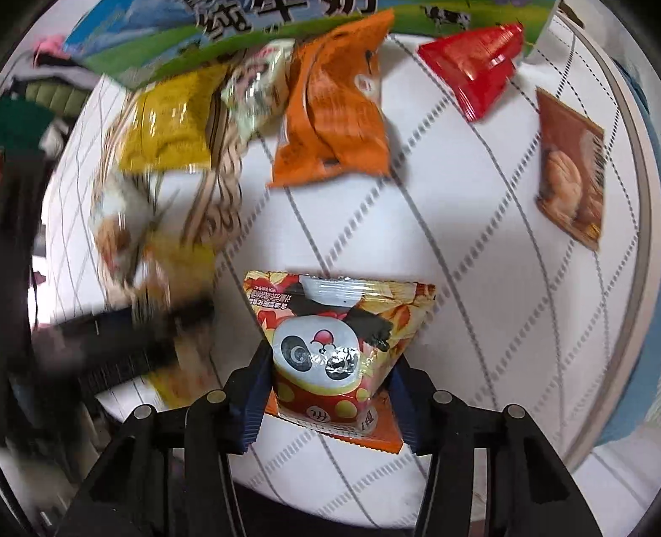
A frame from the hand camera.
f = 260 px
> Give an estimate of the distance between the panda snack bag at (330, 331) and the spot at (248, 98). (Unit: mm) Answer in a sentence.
Going straight from the panda snack bag at (330, 331) to the spot at (248, 98) covers 153 mm.
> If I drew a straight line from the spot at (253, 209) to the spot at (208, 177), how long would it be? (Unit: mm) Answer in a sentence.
Measured in 3D, the distance from the spot at (253, 209) to the spot at (208, 177) is 49 mm.
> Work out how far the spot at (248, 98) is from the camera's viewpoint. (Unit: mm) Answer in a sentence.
The spot at (248, 98) has a depth from the camera of 139 mm.
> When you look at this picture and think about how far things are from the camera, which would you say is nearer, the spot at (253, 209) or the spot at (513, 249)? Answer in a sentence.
Between the spot at (253, 209) and the spot at (513, 249), the one more in the foreground is the spot at (513, 249).
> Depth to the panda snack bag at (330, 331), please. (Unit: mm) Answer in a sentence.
The panda snack bag at (330, 331) has a depth from the camera of 88 mm.
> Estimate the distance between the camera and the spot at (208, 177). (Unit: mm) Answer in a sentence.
Seen from the camera, the spot at (208, 177) lies at a depth of 161 mm.
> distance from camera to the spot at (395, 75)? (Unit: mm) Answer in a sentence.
From the viewpoint of this photo, the spot at (395, 75) is 122 mm away.
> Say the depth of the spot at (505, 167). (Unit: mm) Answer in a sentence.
The depth at the spot at (505, 167) is 109 mm.
